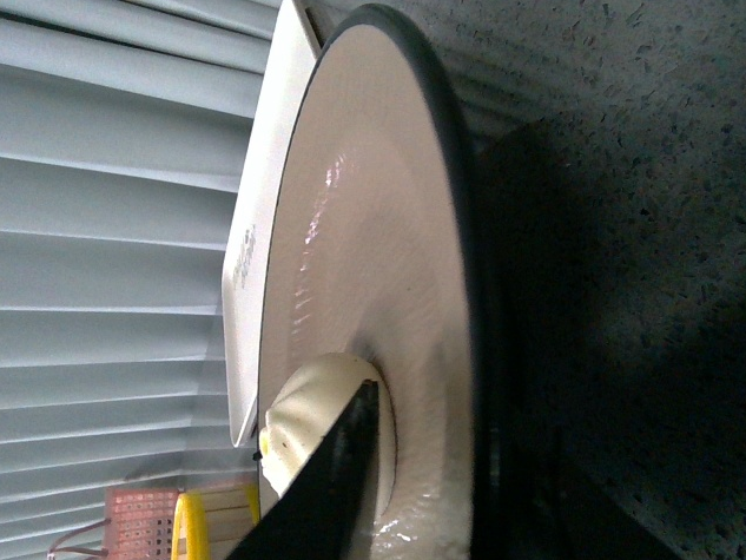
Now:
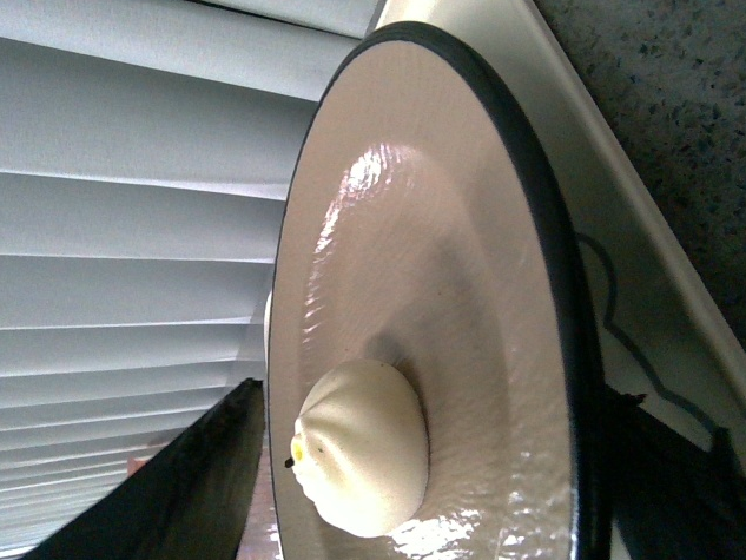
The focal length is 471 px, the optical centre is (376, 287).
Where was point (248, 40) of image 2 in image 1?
[204, 62]
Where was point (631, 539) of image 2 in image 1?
on the gripper
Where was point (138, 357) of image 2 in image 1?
[123, 351]
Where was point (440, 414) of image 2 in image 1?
moved
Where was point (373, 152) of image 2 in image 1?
moved
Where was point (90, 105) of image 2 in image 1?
[111, 110]
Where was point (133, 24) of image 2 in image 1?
[142, 53]
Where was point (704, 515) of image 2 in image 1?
on the gripper
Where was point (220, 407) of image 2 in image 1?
on the gripper
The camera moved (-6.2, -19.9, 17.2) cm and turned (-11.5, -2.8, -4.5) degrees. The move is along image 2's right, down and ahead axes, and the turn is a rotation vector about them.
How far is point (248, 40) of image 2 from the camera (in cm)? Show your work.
Same point in image 1: (204, 62)
Lens distortion: small
Without the rotation = (204, 62) rotated by (11.5, 2.8, 4.5) degrees = (233, -77)
Parallax in y = -77 - 40 = -117 px
Pixels from centre = -77 - 287 = -364 px
Depth = (focal length × move down - pixels from centre × move ahead) / parallax = (471 × (-19.9) - (-364) × 17.2) / (-117) = (-9372.9 - (-6260.8)) / (-117) = -3112.1 / (-117) = 26.6 cm
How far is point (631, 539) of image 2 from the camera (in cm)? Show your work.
Same point in image 1: it moves with the camera, so can't triangulate
Depth ≈ 8.2 cm
